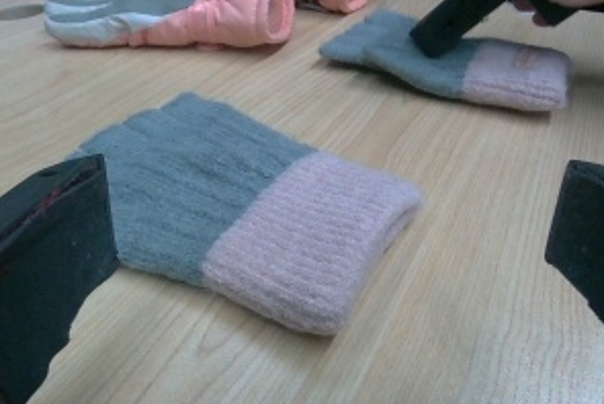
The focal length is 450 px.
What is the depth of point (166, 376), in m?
0.134
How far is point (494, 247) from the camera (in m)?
0.174
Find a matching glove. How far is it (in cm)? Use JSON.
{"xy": [500, 72], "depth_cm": 26.5}
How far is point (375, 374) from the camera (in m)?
0.134
